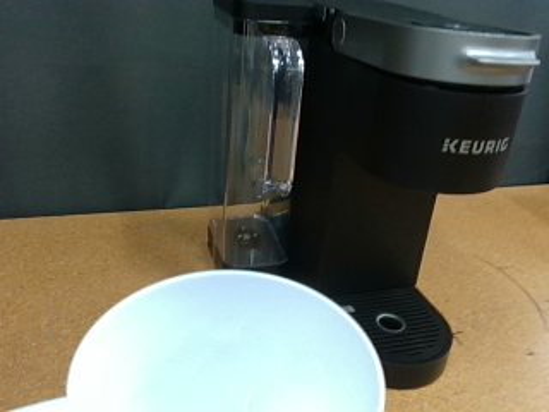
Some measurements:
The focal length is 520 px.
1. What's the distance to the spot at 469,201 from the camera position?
88.1 cm
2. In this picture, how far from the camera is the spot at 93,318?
52.0 cm
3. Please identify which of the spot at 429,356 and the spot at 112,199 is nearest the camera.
The spot at 429,356
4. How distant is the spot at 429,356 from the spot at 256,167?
23.7 cm
